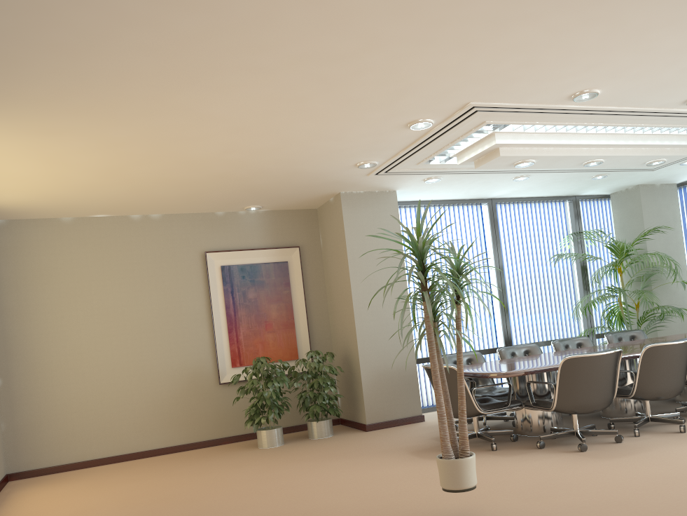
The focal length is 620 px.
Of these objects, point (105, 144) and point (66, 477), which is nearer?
point (105, 144)

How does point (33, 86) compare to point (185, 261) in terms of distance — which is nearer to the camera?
point (33, 86)

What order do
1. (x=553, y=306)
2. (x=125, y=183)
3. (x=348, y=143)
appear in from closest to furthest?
1. (x=348, y=143)
2. (x=125, y=183)
3. (x=553, y=306)

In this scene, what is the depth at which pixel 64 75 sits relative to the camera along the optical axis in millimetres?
3940

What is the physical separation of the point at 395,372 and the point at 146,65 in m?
5.08

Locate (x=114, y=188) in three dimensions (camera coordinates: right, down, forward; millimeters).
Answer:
(-2396, -721, 6575)

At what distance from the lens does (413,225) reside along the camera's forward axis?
29.9 ft

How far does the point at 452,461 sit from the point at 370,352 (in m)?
4.01

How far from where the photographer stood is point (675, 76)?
17.1 feet

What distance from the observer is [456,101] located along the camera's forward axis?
17.0 ft

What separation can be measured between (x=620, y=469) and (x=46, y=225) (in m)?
6.71

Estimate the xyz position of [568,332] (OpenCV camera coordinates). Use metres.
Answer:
(3.63, 1.20, 9.85)

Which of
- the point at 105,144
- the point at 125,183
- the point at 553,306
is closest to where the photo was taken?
the point at 105,144

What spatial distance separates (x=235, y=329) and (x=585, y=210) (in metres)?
6.09

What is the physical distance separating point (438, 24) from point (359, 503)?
3.29 metres

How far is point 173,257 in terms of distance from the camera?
799 centimetres

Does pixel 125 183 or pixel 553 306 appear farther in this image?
pixel 553 306

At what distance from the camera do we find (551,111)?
5.70m

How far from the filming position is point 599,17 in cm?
401

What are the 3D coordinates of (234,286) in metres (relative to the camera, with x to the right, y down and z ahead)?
(-1.44, 0.38, 8.18)

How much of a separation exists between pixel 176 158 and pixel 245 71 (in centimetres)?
188

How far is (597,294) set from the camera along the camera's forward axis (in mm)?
10215

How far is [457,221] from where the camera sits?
30.8 feet
